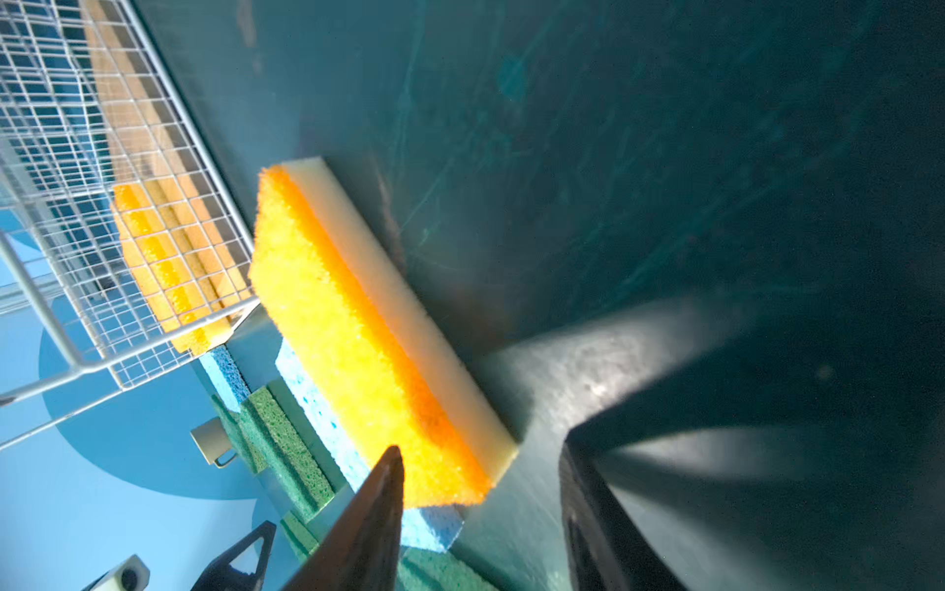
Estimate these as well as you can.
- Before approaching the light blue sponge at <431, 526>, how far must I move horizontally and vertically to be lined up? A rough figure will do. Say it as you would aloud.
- left nineteen millimetres, down sixty-five millimetres
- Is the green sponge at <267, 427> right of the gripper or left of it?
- left
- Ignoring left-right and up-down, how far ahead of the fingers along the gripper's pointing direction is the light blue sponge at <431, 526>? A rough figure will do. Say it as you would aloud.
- twenty-one millimetres
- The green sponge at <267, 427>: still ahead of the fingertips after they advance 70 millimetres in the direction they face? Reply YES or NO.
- YES
